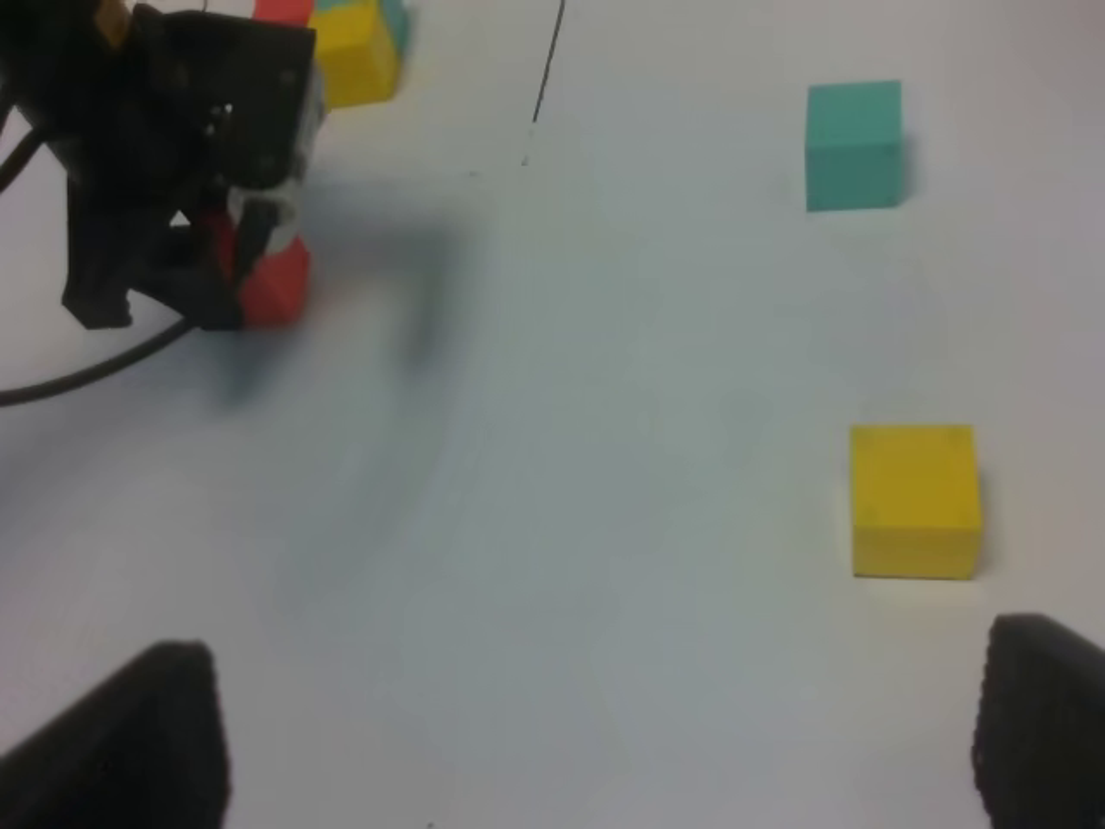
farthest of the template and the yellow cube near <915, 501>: The template
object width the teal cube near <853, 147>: 3.9 cm
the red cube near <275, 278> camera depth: 45.8 cm
